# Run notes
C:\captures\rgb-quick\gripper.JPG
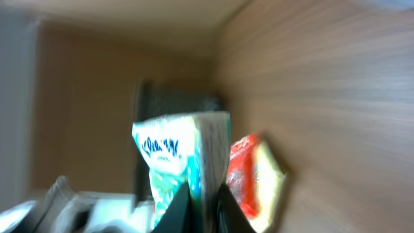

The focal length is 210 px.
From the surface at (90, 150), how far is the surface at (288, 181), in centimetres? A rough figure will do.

67

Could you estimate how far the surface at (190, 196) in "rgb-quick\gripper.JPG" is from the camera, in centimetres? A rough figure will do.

8

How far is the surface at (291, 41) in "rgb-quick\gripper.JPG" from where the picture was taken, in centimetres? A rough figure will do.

36

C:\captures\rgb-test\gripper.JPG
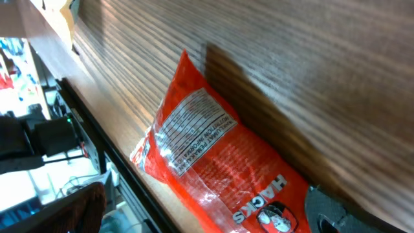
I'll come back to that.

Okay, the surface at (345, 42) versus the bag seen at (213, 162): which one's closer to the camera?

surface at (345, 42)

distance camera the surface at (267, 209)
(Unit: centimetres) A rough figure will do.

10

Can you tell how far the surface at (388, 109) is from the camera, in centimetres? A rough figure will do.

8

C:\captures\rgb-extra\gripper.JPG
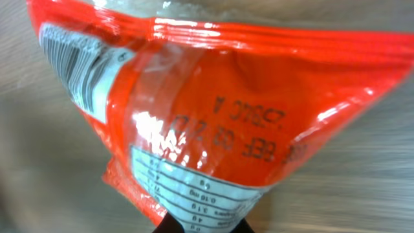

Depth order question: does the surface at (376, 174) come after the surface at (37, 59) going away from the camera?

nope

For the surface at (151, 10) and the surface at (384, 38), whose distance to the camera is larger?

surface at (151, 10)

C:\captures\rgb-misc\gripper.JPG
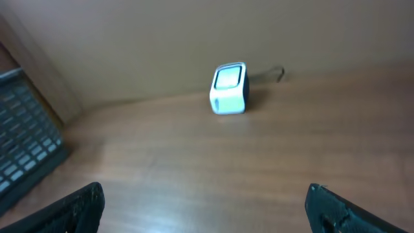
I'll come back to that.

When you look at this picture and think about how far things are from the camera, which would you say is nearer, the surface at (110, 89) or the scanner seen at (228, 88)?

scanner seen at (228, 88)

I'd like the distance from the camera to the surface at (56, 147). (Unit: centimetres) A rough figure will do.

64

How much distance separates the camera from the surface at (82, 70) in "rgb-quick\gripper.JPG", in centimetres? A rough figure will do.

71

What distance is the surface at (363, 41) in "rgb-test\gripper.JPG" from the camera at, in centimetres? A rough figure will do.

8

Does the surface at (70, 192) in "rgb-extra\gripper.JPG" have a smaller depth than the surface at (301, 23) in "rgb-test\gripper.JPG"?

nope

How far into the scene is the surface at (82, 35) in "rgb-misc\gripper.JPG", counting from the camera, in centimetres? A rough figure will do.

77

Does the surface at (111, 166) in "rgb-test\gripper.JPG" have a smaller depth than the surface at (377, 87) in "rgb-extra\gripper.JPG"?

nope

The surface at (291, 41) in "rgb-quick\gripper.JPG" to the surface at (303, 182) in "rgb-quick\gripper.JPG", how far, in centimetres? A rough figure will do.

23

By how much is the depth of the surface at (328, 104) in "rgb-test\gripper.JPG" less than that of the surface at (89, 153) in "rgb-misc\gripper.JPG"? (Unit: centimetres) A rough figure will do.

54

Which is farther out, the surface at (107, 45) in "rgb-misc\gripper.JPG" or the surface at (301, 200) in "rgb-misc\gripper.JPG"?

surface at (107, 45) in "rgb-misc\gripper.JPG"

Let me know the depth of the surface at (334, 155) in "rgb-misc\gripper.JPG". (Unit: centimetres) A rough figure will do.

34

